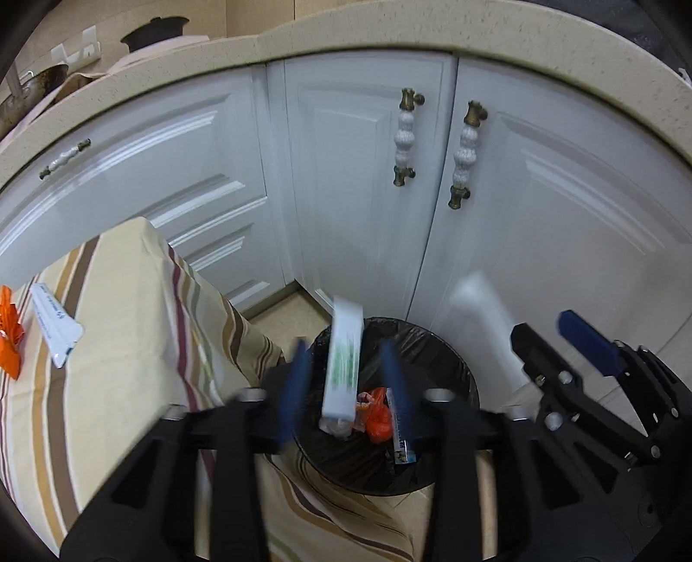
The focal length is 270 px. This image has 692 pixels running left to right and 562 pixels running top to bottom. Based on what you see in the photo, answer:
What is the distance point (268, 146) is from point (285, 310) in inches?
21.15

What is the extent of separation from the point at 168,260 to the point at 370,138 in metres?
0.290

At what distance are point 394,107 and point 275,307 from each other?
2.453 feet

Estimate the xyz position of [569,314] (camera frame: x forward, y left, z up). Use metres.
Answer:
(0.123, -0.139, -0.022)

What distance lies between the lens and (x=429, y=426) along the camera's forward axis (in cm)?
7.0

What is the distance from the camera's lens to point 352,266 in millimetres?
533

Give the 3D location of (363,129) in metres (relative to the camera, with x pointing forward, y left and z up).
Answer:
(0.325, -0.022, 0.206)

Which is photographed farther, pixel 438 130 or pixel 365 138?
pixel 365 138

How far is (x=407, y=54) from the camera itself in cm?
21.0

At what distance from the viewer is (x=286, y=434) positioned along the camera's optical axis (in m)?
0.069

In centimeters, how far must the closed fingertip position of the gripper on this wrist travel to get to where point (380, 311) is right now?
41.3

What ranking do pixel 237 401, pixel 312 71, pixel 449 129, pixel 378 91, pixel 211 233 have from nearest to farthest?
pixel 237 401 → pixel 449 129 → pixel 378 91 → pixel 312 71 → pixel 211 233

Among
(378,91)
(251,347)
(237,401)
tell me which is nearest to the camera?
(237,401)

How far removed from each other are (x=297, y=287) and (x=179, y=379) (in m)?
0.763

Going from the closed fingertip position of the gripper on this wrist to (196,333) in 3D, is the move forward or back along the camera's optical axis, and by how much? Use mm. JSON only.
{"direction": "forward", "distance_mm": 83}

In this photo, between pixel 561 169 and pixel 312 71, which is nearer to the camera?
pixel 561 169

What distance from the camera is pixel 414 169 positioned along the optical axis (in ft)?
0.981

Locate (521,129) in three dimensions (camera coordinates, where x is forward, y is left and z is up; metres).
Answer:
(0.179, -0.162, 0.139)

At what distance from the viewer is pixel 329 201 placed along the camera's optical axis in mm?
480

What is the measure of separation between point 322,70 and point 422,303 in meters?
0.405

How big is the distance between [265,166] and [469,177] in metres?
0.467

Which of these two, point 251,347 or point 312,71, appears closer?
point 312,71

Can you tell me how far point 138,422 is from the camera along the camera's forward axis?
0.099m

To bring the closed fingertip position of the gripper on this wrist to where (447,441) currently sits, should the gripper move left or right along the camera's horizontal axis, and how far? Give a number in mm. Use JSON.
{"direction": "right", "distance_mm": 27}

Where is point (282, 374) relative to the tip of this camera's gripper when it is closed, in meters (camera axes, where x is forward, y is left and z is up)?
(-0.035, 0.025, -0.002)

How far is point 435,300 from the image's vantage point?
1.291 feet

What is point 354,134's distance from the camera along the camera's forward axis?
1.134 ft
